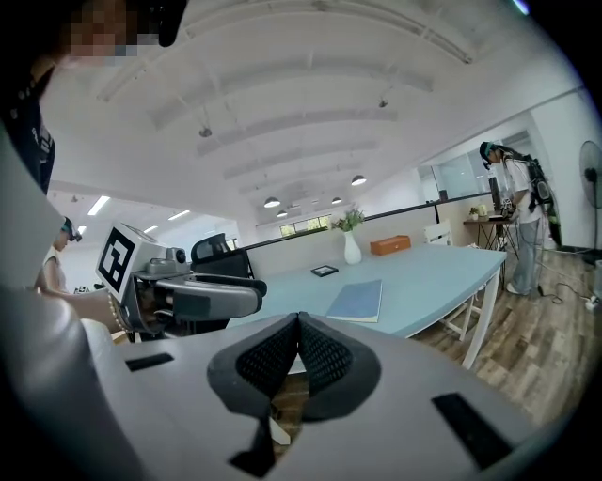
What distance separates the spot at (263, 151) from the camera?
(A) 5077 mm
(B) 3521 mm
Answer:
B
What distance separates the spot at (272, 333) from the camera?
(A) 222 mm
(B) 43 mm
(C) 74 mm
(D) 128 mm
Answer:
C
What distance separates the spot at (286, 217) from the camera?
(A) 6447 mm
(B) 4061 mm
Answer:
A
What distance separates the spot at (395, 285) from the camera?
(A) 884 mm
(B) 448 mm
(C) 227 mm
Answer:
B
